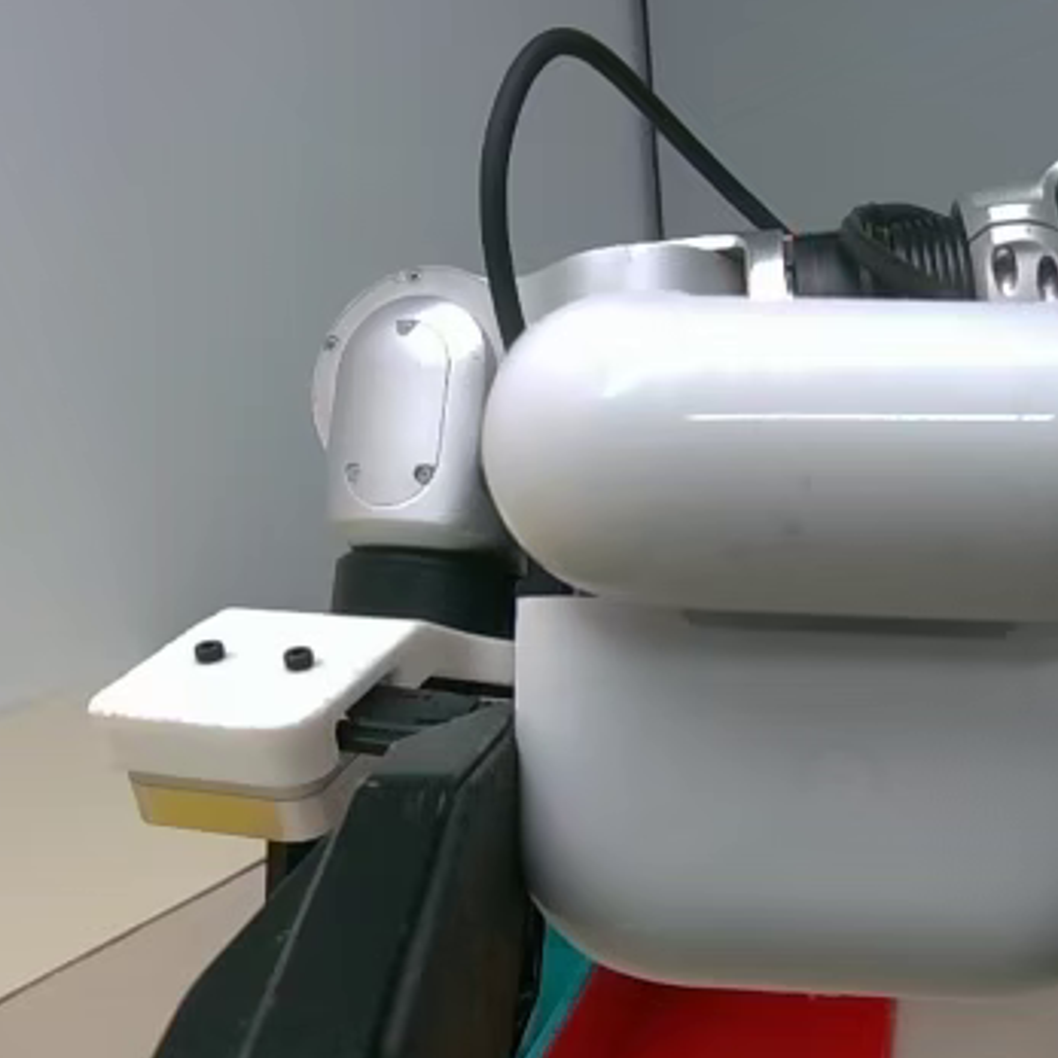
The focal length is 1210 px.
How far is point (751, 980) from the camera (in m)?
0.092
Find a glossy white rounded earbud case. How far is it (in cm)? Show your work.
Location: (839, 632)
Edge pixels: (852, 992), (863, 303)
Size in the image = √((863 - 852)² + (992 - 303)²) = 689 px
Real size ≈ 5.0 cm
Distance from the camera = focal length · real size / size in the image = 1210 · 5.0 / 689 = 8.8 cm
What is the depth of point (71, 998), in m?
0.387
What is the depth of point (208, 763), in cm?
20.1
